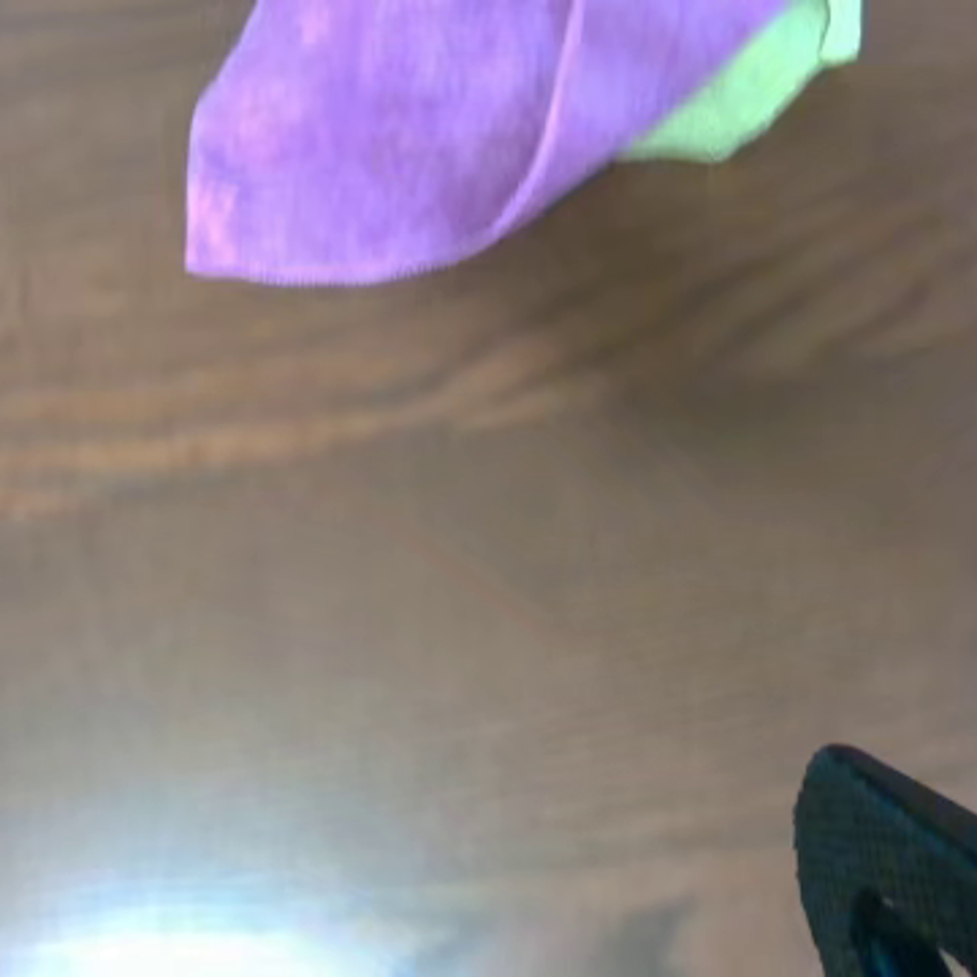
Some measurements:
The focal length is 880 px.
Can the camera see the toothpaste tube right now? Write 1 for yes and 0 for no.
0

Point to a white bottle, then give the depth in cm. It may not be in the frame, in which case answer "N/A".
N/A

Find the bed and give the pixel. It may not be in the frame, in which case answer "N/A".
N/A

Where along the depth axis is the purple cloth located at (413, 123), counting from the camera? (Unit: cm) Roughly is fine. Number only. It may not be in the frame, in which case answer "N/A".
31

